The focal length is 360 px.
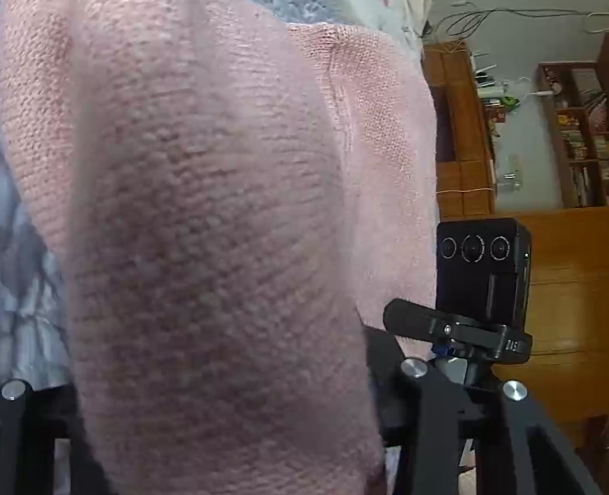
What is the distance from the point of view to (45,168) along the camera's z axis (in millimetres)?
68

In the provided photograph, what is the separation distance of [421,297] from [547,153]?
2.662 m

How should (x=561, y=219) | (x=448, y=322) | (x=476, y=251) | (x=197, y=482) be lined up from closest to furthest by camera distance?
1. (x=197, y=482)
2. (x=448, y=322)
3. (x=476, y=251)
4. (x=561, y=219)

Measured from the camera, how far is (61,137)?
2.68 inches

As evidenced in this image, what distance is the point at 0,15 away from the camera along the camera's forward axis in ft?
0.186

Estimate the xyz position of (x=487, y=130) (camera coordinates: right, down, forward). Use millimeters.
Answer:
(1157, -686, 1902)

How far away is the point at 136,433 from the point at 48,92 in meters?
0.082

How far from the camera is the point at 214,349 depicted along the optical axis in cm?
5.6

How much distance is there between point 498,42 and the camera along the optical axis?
1.882 metres

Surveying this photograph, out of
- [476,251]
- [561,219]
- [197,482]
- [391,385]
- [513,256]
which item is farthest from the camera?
[561,219]

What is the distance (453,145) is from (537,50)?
45.28 inches

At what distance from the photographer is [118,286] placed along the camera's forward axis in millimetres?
54

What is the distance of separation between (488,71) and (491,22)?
44.6 centimetres

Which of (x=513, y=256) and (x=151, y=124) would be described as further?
(x=513, y=256)

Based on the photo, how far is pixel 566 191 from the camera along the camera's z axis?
196.8 centimetres

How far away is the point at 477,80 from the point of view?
207.7 cm

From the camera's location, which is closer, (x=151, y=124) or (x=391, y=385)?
(x=151, y=124)

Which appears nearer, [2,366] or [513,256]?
[2,366]

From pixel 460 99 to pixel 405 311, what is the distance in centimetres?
217.9

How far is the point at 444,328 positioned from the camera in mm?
178

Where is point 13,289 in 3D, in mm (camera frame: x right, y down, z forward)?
(-80, 14, 74)

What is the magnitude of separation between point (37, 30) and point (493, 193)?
2.084 meters

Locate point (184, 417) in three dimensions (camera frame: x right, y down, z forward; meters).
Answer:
(-0.020, 0.029, 0.053)
